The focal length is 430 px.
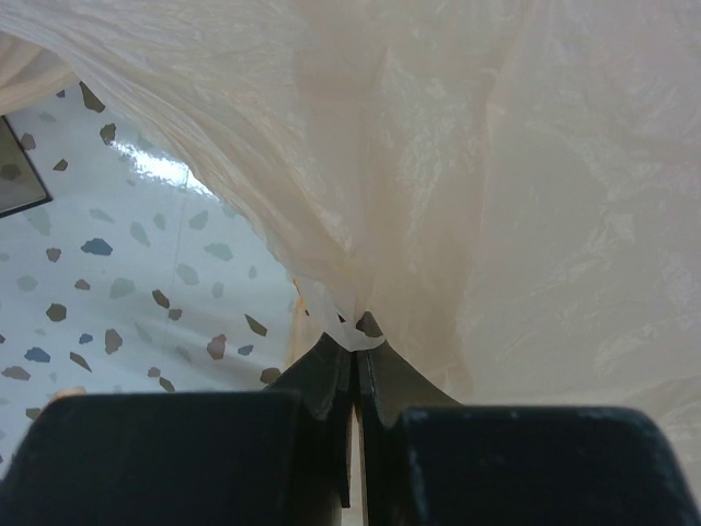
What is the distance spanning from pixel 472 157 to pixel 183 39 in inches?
5.93

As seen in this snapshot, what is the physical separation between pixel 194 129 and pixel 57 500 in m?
0.200

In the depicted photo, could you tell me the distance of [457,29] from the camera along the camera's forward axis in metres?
0.195

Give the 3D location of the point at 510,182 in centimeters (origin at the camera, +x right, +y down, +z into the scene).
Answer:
(7.9, -4.5, 22.3)

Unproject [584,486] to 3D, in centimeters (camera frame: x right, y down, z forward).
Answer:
(1.6, 1.5, 3.0)

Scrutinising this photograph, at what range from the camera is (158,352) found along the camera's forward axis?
0.284 metres

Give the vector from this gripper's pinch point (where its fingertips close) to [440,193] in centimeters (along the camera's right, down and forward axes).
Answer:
(4.4, -5.7, 7.4)

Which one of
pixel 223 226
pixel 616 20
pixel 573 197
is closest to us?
pixel 616 20

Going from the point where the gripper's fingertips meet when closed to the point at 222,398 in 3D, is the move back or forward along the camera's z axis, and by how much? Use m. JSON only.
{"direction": "back", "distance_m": 0.115}

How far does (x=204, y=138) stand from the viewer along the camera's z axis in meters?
0.202

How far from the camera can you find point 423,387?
85 mm

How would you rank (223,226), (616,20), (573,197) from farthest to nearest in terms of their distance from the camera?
1. (223,226)
2. (573,197)
3. (616,20)

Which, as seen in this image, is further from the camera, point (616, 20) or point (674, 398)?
point (674, 398)

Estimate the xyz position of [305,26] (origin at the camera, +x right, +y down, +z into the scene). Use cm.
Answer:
(-2.5, -11.2, 19.7)

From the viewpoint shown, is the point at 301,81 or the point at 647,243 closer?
the point at 301,81

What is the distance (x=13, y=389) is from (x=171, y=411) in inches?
14.54

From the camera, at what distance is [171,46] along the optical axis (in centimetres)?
20.1

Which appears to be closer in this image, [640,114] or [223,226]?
[640,114]

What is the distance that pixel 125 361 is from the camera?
11.39 inches

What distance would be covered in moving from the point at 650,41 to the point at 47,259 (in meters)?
0.347

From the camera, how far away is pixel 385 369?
3.73 inches

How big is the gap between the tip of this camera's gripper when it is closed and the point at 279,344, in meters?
0.137

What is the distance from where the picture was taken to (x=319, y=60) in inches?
7.90

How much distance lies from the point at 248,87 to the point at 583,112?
0.530ft

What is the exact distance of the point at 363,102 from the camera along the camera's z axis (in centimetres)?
20.8

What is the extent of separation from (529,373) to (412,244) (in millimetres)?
111

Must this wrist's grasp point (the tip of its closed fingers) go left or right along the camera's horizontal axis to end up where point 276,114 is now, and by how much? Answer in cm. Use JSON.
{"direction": "left", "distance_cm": 3.8}
